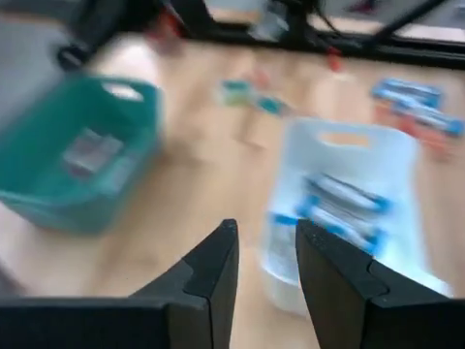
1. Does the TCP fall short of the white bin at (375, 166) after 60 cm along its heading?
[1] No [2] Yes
1
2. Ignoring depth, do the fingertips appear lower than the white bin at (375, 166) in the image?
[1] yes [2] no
1
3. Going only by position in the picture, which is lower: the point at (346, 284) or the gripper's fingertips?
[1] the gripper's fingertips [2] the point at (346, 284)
2
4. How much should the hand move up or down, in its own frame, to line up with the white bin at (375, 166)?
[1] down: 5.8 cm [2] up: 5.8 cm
1
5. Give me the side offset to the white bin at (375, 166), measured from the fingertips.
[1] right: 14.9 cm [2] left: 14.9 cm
1
